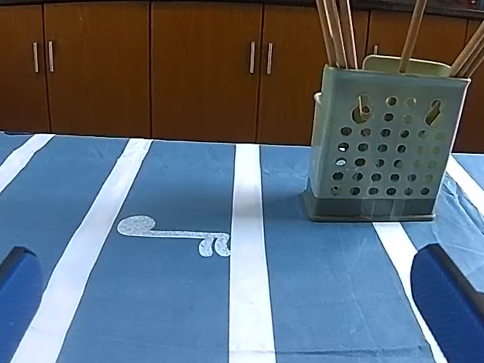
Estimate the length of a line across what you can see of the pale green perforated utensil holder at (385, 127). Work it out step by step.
Physical span ≈ 15.6 cm
Edge pixels: (375, 220), (396, 57)
Span in the image = √((396 − 375)² + (220 − 57)²) = 164 px
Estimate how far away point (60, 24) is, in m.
1.445
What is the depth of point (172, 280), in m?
0.314
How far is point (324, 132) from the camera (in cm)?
37.3
